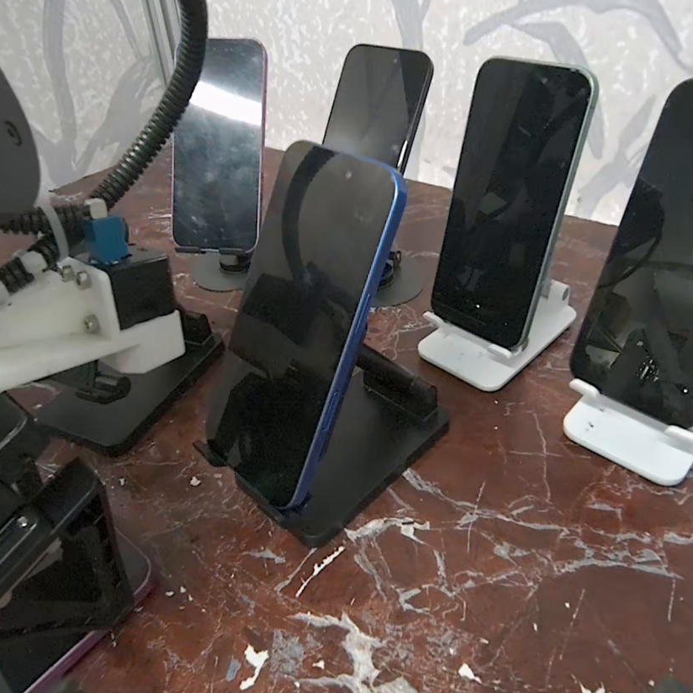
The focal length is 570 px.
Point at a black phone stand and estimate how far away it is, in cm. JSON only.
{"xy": [389, 421], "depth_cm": 33.9}
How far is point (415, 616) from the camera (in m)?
0.25
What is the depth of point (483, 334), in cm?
36.2
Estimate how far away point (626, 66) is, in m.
0.49
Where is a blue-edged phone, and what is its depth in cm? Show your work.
Position in the image: (333, 214)
Edge pixels: (249, 483), (352, 155)
Apparent span = √((352 − 249)² + (483 − 155)²) = 344 px
Actual span ≈ 14.6 cm
Depth = focal length × actual span / apparent span = 570 × 14.6 / 344 = 24.2 cm
